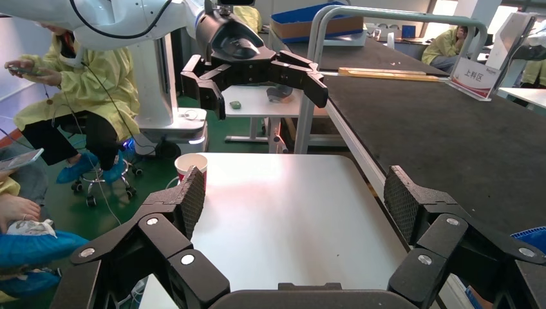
I need the actual distance from the surface at [416, 104] to the surface at [377, 48], not the on-screen one.
Answer: 34.9 in
Would the surface at [436, 100] be farther from the viewpoint than the surface at [96, 187]?
Answer: nope
Distance of the surface at [377, 105] relative to the surface at [96, 187]?
Answer: 78.8 in
How far off is the surface at [331, 172] from the surface at [162, 89]?
Answer: 59.8 in
is the surface at [162, 89] further away than 200 in from cam
Answer: nope
